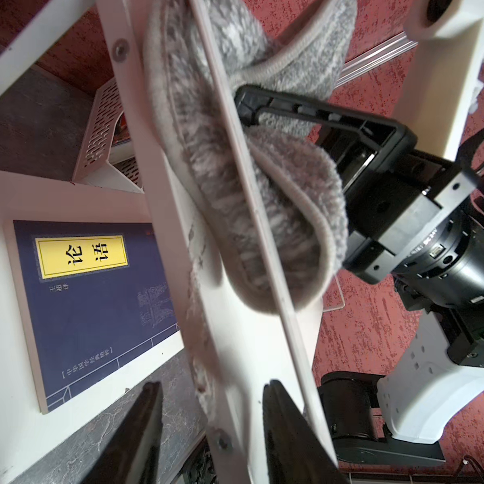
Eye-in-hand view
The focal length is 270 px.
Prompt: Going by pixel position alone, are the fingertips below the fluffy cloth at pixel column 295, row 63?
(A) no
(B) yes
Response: (B) yes

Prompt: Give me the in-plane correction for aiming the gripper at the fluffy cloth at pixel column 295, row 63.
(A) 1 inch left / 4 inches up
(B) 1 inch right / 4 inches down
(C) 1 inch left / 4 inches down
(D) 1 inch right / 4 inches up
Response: (D) 1 inch right / 4 inches up

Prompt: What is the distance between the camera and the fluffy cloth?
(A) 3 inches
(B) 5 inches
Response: (B) 5 inches

